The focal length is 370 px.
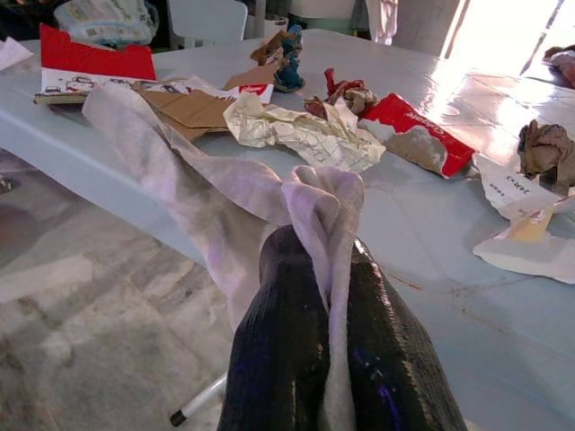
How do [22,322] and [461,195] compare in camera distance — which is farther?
[22,322]

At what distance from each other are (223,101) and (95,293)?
2.900ft

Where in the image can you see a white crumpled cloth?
(193, 184)

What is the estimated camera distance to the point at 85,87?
1.210 ft

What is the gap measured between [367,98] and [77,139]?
0.903ft

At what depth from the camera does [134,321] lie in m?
0.972

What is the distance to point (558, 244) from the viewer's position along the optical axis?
0.256 m

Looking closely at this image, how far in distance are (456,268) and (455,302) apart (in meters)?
0.030

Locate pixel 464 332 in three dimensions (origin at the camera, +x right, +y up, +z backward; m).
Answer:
(0.092, -0.063, -0.191)

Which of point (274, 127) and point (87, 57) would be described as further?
point (87, 57)

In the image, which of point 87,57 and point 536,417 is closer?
point 536,417

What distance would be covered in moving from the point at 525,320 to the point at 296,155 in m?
0.203

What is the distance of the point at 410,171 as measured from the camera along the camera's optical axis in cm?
32.7

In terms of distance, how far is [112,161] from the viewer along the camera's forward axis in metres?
0.276

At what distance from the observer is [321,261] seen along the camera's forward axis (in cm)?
6.8

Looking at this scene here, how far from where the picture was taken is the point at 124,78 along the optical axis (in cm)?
40.3

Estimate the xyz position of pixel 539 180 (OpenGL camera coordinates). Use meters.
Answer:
(0.233, 0.031, -0.337)

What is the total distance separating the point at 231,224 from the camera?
0.130 metres
